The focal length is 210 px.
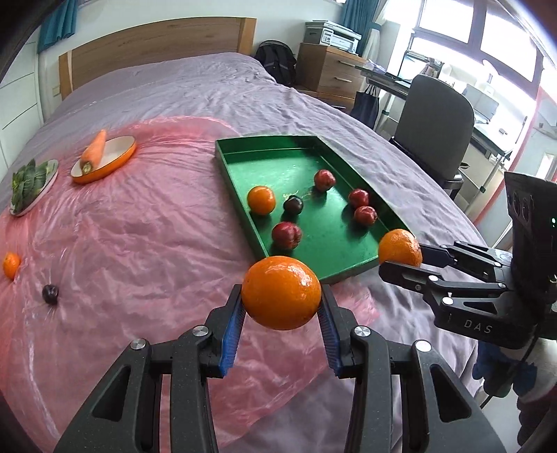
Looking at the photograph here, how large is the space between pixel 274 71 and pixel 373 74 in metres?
0.73

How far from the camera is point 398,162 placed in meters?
0.47

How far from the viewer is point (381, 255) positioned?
16.9 cm

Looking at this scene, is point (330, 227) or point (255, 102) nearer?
point (330, 227)

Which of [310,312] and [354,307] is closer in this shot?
[310,312]

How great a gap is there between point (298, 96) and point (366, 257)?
73.7cm

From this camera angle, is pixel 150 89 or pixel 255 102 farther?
pixel 150 89

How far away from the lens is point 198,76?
84.1cm

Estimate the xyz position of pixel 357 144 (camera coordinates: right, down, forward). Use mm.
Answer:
(201, -239, 496)

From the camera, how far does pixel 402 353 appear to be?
0.07 m

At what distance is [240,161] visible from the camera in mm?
362

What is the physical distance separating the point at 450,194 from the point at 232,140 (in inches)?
53.98

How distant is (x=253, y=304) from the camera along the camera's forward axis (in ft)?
0.32

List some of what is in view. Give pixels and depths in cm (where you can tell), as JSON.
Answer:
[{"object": "orange dish", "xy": [104, 163], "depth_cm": 31.3}, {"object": "office chair", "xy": [434, 132], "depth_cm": 73.4}, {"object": "pink sheet", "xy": [139, 227], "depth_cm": 22.8}, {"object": "dark plum", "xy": [50, 293]}]

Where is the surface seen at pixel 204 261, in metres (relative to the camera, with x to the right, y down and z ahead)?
(-0.081, 0.027, 0.219)

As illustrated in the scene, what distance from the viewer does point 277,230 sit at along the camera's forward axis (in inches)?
9.45

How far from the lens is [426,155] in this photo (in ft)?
2.75

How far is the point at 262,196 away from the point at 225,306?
19.0 centimetres
